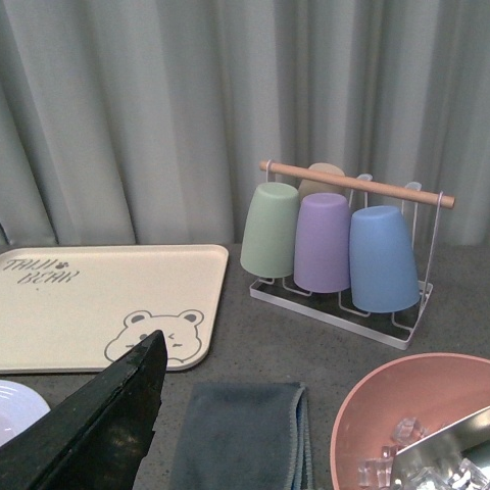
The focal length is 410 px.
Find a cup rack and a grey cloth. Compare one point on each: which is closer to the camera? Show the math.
Cup rack: pixel (333, 308), depth ≈ 53.8 cm
Grey cloth: pixel (244, 436), depth ≈ 37.8 cm
Compare the depths: 37.8 < 53.8
Closer: grey cloth
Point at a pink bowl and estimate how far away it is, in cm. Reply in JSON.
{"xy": [439, 388], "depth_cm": 34.6}
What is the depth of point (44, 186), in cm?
67.2
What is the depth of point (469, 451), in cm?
30.1
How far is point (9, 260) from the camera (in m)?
0.680
